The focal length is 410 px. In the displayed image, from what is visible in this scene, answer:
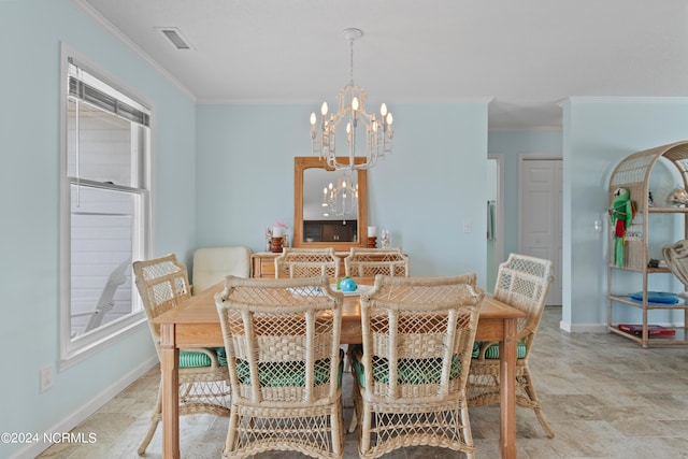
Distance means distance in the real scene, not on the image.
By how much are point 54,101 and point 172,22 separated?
897mm

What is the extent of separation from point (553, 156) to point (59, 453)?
598 cm

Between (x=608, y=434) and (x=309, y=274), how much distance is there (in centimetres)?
208

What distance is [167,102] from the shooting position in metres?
3.67

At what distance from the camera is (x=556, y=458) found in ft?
6.66

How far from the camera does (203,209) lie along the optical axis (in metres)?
4.38

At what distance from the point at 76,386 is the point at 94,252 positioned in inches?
33.5

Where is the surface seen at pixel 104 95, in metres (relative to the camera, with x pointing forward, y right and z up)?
(2.78, -1.61, 0.90)

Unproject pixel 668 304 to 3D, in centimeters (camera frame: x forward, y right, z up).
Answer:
(387, 303, -70)

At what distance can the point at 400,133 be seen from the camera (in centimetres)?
438

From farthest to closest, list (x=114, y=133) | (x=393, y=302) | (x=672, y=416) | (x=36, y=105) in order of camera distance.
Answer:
(x=114, y=133)
(x=672, y=416)
(x=36, y=105)
(x=393, y=302)

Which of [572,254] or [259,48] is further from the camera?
[572,254]

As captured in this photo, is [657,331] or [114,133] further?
[657,331]

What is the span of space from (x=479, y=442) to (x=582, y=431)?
0.62 meters

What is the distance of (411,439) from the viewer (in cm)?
177

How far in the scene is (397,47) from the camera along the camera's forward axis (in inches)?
119

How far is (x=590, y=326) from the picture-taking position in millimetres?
4395

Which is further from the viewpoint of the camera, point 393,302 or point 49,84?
point 49,84

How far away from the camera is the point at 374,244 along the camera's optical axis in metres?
4.26

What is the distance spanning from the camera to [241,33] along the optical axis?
110 inches

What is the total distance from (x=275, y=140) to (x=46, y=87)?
7.81ft

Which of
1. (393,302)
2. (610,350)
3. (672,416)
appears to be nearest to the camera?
(393,302)

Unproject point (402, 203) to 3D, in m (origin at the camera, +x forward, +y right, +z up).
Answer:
(4.39, 0.62, 0.27)
